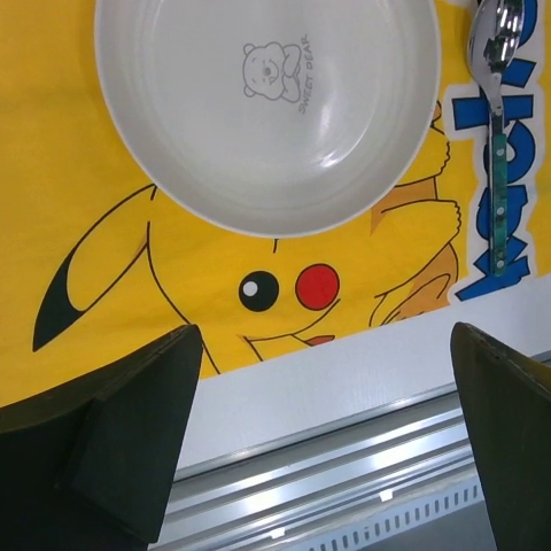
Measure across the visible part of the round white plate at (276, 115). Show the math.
True size: about 19.0 cm
Edge pixels: (113, 118), (429, 118)
Size in the image = 429 - 113 = 316 px
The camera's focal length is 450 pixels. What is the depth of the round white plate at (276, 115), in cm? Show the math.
Depth = focal length * true size / size in the image = 450 * 19.0 / 316 = 27.1 cm
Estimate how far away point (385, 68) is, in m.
0.290
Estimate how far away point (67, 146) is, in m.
0.258
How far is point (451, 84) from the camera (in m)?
0.313
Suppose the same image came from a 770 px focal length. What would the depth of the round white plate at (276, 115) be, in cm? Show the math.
Depth = focal length * true size / size in the image = 770 * 19.0 / 316 = 46.3 cm
